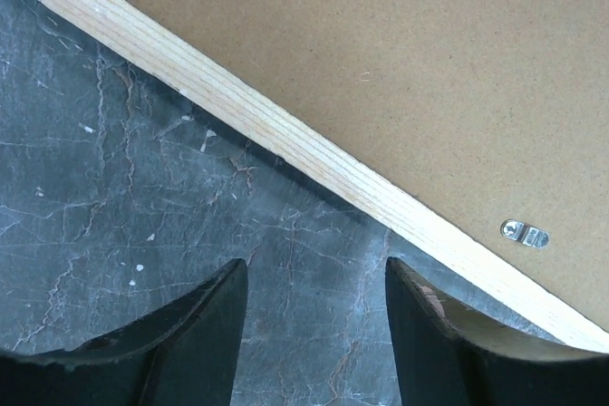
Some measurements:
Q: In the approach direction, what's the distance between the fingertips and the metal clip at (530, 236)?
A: Roughly 1.9 centimeters
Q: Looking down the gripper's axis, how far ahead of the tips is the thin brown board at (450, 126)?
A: Roughly 4.2 centimeters
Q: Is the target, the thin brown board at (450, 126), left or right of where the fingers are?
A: Right
